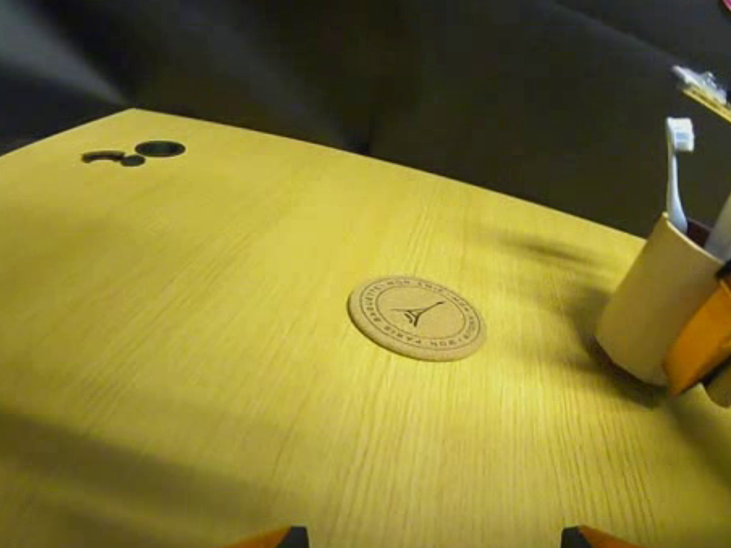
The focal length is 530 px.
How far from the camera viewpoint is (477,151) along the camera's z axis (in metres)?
0.55

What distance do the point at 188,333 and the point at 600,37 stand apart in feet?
1.55

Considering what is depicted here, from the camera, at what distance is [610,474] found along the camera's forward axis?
230 mm

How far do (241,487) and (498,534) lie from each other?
112mm

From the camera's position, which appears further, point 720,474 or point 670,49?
point 670,49

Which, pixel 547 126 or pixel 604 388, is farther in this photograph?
pixel 547 126

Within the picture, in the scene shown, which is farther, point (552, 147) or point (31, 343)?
point (552, 147)

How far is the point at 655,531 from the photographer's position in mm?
197

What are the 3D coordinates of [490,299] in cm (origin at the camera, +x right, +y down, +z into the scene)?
(9.0, 2.1, 36.7)

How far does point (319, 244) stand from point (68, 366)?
21.0cm

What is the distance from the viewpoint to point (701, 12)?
1.247ft

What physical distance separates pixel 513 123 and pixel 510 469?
1.385ft

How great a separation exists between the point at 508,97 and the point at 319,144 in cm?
22.0

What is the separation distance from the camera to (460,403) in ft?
0.87

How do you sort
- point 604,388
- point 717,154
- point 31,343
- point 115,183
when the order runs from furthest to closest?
point 717,154 > point 115,183 > point 604,388 > point 31,343

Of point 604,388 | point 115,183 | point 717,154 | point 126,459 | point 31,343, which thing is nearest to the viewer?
point 126,459

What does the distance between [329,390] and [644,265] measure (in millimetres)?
211

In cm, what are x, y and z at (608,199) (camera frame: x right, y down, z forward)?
(27.7, -10.3, 54.7)

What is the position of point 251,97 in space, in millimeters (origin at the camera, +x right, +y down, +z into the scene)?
(-135, -228, 553)

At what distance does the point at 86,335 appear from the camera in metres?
0.25

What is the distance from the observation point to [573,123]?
0.50 metres

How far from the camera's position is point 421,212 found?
47.7 cm

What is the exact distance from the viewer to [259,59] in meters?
0.52
